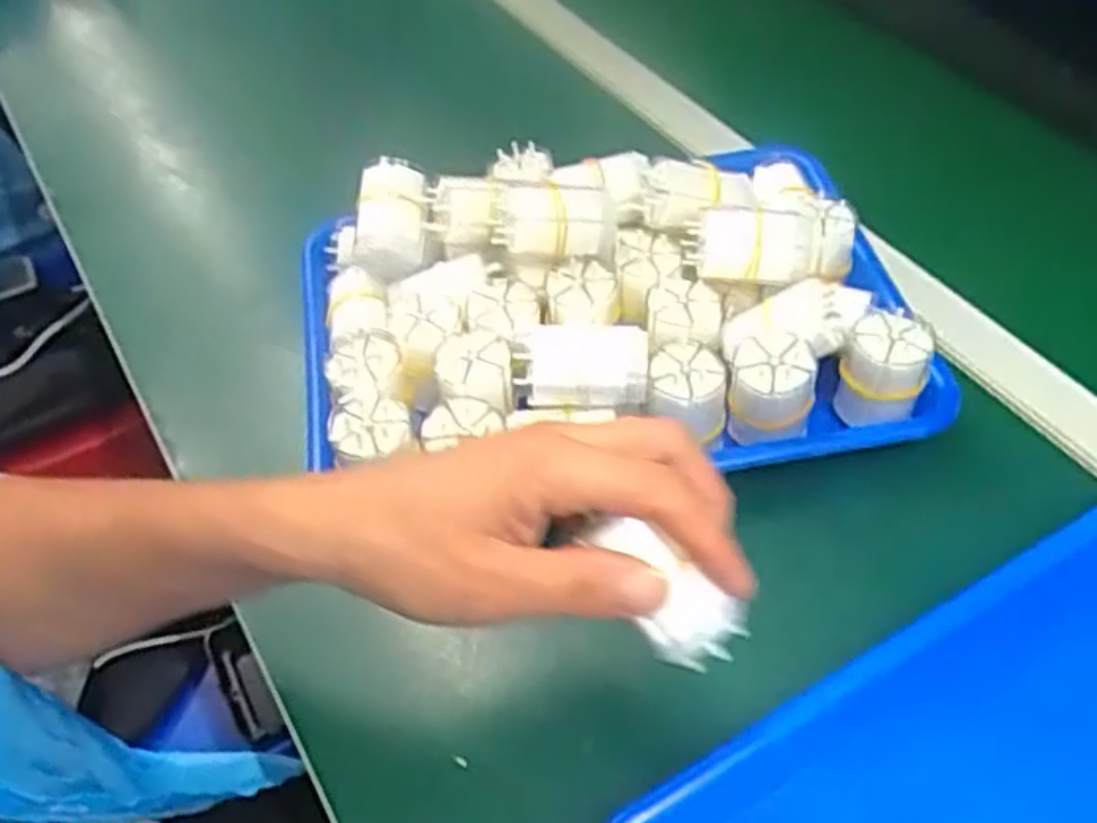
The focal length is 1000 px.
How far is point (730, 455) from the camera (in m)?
0.512
